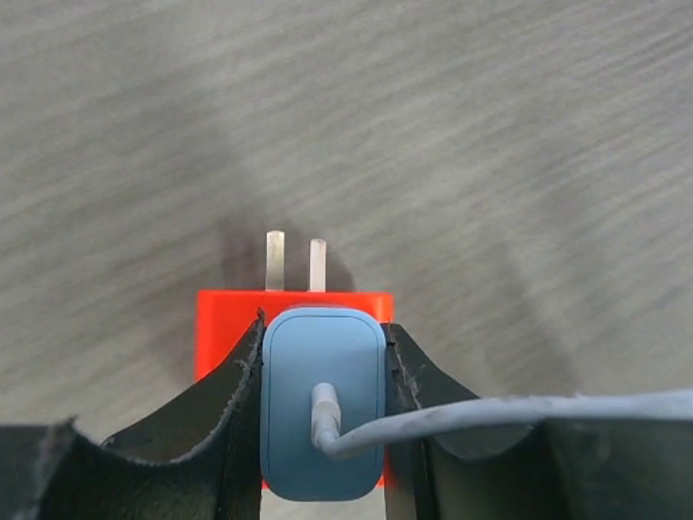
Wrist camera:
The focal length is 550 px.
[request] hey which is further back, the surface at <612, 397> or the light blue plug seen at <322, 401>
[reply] surface at <612, 397>
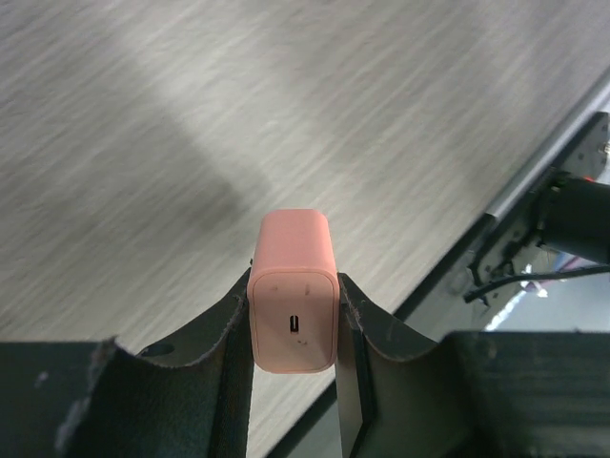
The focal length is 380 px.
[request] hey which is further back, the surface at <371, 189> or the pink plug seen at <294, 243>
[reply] surface at <371, 189>
